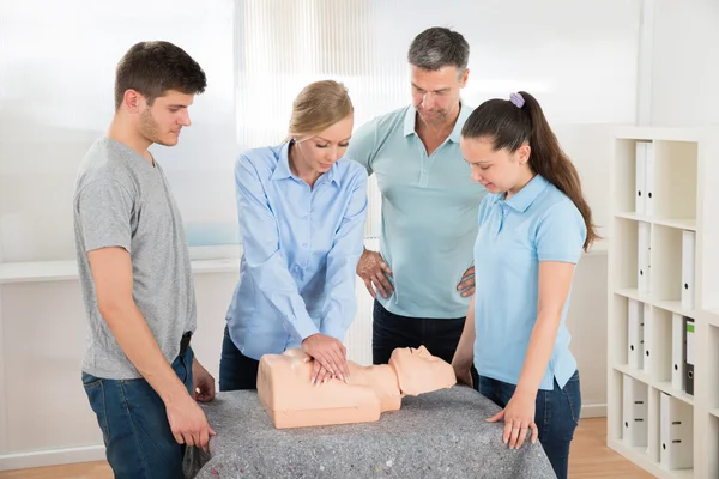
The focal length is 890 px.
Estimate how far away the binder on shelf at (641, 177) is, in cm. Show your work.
Endpoints: (640, 141), (640, 213)
Actual span: about 28.2 cm
Apparent span = 213 - 141 = 72 px
Distance = focal length * actual span / apparent span = 890 * 28.2 / 72 = 348.6 cm
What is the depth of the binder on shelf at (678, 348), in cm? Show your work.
Endpoints: (678, 314), (677, 390)
Actual span: about 28.0 cm
Apparent span = sqrt((678 - 677)^2 + (390 - 314)^2) = 76 px
Distance = focal length * actual span / apparent span = 890 * 28.0 / 76 = 327.9 cm
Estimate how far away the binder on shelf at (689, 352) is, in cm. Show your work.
Endpoints: (689, 318), (688, 394)
Actual span: about 27.3 cm
Apparent span = sqrt((689 - 688)^2 + (394 - 318)^2) = 76 px
Distance = focal length * actual span / apparent span = 890 * 27.3 / 76 = 319.7 cm
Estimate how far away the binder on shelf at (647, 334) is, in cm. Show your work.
Endpoints: (649, 304), (646, 373)
Actual span: about 27.0 cm
Apparent span = sqrt((649 - 646)^2 + (373 - 304)^2) = 69 px
Distance = focal length * actual span / apparent span = 890 * 27.0 / 69 = 348.3 cm
